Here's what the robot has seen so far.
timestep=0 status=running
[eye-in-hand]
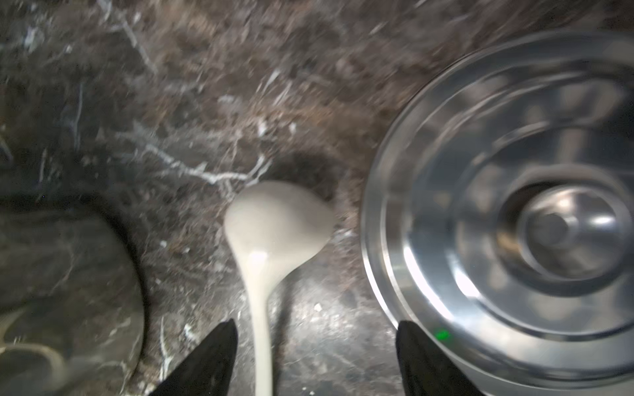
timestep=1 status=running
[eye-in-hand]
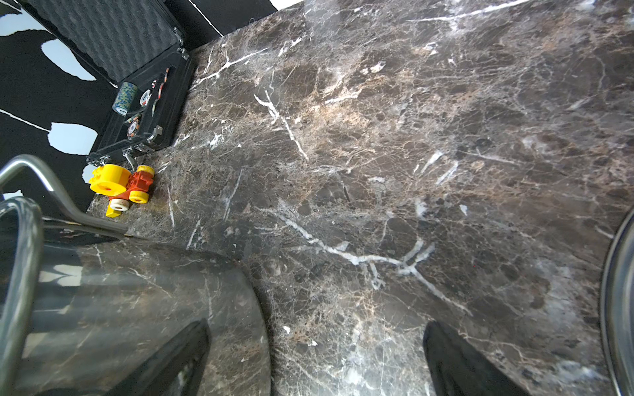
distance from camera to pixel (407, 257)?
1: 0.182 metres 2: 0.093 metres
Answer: 1: 0.182 metres
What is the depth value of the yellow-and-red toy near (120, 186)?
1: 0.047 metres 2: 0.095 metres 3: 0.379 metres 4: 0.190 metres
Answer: 3: 0.379 metres
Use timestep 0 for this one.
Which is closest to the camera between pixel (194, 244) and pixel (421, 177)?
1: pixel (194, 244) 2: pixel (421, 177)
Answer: 2: pixel (421, 177)
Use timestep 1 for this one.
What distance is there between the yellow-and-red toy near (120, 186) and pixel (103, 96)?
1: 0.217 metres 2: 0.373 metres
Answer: 2: 0.373 metres
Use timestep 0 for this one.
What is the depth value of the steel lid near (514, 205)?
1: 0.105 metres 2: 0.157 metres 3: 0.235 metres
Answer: 2: 0.157 metres
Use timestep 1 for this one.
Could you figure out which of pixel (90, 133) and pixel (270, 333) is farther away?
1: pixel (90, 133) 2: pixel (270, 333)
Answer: 1: pixel (90, 133)
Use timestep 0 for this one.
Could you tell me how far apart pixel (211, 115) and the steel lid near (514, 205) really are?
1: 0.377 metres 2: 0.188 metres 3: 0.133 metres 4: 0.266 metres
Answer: 4: 0.266 metres
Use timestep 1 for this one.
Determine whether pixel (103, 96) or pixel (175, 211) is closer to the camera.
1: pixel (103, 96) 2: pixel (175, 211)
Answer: 2: pixel (175, 211)
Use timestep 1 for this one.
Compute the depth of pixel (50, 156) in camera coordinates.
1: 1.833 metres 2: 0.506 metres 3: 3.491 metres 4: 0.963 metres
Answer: 2: 0.506 metres
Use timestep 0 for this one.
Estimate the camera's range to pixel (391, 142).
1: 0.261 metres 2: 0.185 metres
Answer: 2: 0.185 metres
